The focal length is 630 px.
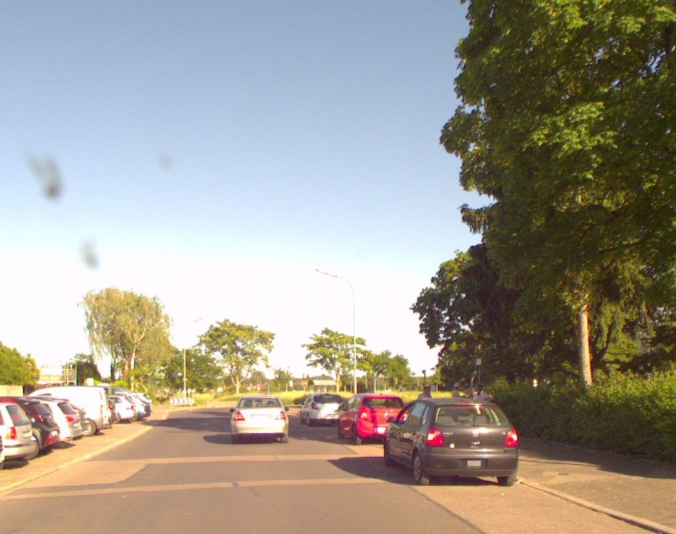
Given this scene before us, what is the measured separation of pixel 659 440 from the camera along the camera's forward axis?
12.4 m

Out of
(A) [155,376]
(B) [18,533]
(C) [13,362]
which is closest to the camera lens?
(B) [18,533]

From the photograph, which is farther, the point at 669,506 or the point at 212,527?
the point at 669,506

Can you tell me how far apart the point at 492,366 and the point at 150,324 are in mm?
35206

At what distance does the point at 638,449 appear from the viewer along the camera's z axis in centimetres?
1334

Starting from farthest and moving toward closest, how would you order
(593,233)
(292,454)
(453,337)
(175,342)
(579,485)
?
(175,342)
(453,337)
(593,233)
(292,454)
(579,485)

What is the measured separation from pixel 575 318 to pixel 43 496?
20746 millimetres

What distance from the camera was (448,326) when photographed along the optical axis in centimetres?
5484

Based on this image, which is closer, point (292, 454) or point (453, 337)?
point (292, 454)

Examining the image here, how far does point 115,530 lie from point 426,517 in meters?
3.77

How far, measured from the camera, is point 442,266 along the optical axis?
56.1 meters

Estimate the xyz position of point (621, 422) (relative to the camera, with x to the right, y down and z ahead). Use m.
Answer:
(5.84, 3.27, 13.57)

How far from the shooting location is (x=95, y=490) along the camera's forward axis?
967 centimetres

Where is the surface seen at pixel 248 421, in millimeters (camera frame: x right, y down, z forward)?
(-2537, 4221, 16862)

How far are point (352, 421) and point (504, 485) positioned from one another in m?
8.03

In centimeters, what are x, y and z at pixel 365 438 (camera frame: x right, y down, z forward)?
(74, 480, 1753)

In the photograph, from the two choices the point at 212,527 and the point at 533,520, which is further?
the point at 533,520

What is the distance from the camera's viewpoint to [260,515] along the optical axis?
24.3ft

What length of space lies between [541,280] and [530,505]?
10436 mm

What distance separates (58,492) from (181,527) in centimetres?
414

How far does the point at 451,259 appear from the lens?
55765 millimetres

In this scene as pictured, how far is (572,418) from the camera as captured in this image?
15.9 metres

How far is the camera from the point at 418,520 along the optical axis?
7.26 metres
